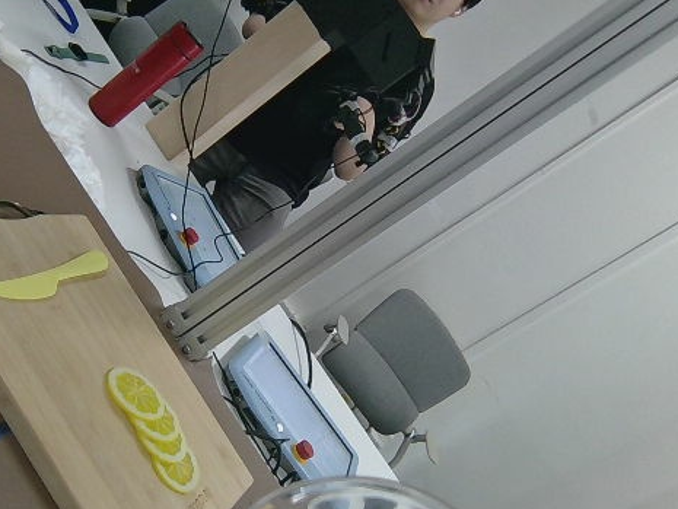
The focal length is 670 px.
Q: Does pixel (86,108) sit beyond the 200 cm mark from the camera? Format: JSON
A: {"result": false}
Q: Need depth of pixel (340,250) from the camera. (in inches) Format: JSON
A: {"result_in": 27.3}
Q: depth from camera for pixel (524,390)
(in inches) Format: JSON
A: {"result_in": 102.4}
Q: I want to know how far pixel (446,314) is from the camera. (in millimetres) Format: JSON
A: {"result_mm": 2617}
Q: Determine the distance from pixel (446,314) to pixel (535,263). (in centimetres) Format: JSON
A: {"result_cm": 37.4}
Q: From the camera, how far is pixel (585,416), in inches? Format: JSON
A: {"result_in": 101.3}
